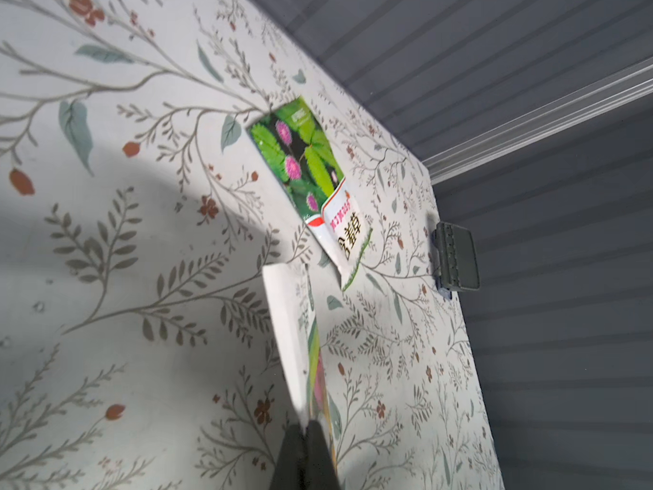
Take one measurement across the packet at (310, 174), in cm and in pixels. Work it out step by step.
Physical size: about 14.6 cm
Edge pixels: (274, 111), (360, 259)
Size in pixels = sqrt((360 - 274)^2 + (259 - 111)^2) = 171 px
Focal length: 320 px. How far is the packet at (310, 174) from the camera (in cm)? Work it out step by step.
Distance from the camera = focal length * physical size / size in pixels = 320 * 14.6 / 171 = 27.3 cm
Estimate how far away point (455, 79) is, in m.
0.46
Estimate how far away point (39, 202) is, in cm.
12.6
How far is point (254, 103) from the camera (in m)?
0.25
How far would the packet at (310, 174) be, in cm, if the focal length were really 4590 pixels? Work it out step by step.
Distance from the camera = focal length * physical size / size in pixels = 4590 * 14.6 / 171 = 391.9 cm
